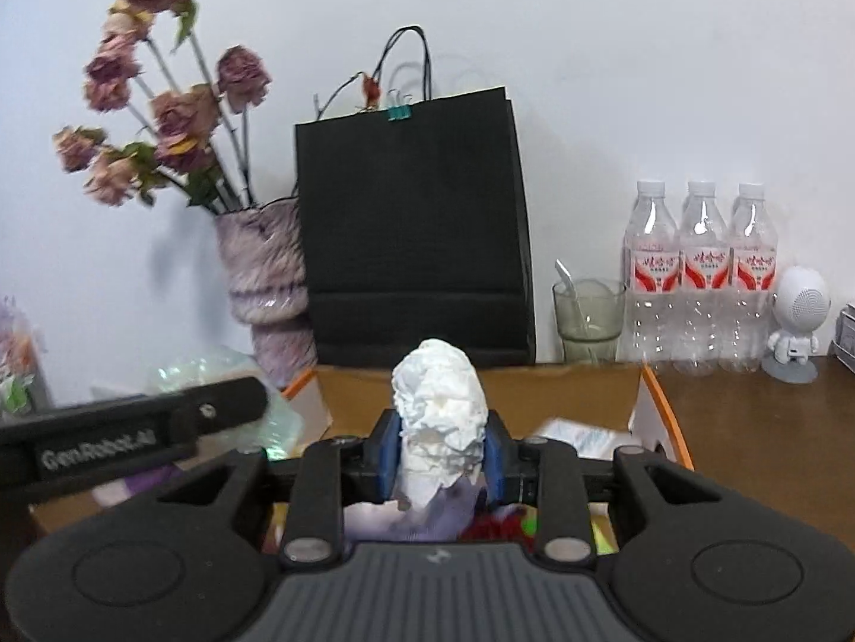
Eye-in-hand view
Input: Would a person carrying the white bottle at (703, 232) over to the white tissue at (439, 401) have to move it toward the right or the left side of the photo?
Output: left
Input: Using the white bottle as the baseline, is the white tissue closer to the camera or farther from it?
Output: closer
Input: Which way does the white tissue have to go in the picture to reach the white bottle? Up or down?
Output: up
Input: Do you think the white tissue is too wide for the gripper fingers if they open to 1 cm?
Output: yes
